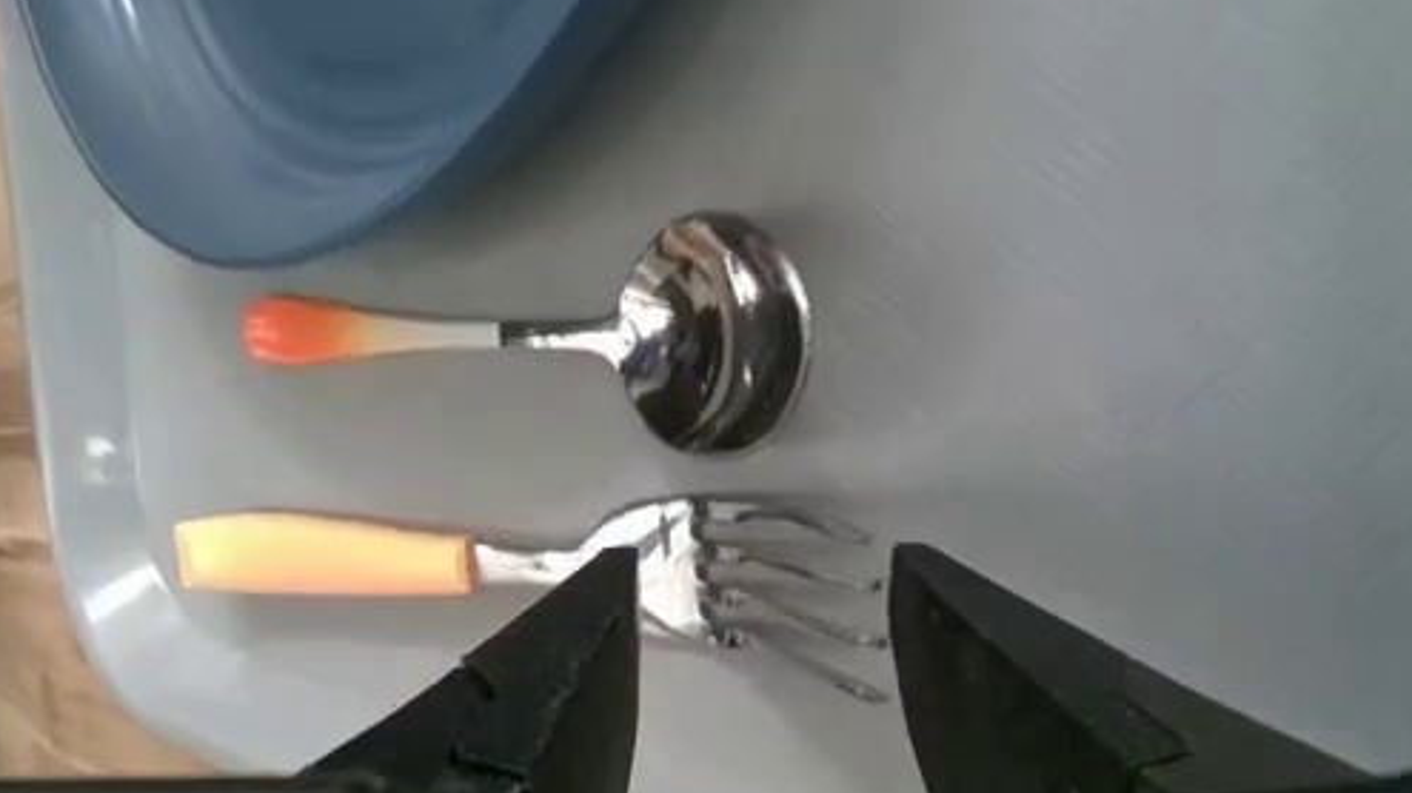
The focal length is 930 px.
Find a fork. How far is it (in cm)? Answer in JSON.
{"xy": [717, 574], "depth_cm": 15.0}
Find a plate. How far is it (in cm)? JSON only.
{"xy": [306, 61], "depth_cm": 19.8}
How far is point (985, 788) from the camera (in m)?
0.080
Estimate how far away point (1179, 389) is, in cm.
10.7
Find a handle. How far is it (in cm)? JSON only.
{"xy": [261, 551], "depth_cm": 22.4}
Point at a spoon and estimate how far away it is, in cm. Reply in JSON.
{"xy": [706, 335], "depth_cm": 13.6}
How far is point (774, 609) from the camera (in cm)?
14.4
